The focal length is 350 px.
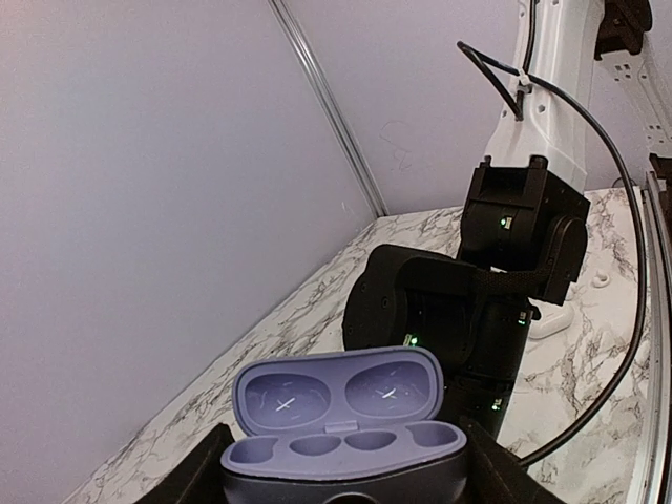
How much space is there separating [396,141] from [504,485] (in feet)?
2.963

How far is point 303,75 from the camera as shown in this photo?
0.879m

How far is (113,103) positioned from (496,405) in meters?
0.754

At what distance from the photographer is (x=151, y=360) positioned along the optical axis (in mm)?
590

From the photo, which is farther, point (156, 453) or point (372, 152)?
point (372, 152)

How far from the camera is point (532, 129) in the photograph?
0.643 feet

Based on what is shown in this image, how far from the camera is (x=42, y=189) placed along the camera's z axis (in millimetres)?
459

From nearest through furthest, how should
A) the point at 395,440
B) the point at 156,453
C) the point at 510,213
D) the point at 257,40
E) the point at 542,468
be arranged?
the point at 395,440
the point at 510,213
the point at 542,468
the point at 156,453
the point at 257,40

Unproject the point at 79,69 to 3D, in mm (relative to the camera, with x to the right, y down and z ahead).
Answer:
(-508, -365, 486)

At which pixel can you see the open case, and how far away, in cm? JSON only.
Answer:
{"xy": [336, 410], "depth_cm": 9.9}

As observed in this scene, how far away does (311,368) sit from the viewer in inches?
3.99

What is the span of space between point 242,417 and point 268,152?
0.775 m

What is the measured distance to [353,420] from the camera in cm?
9.8

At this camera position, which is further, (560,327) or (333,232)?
(333,232)

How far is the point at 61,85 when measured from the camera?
46.5 cm

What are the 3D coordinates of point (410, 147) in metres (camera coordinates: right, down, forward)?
(0.173, -0.287, 0.871)

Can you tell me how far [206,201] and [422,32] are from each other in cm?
60.1

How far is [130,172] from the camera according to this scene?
0.576 meters
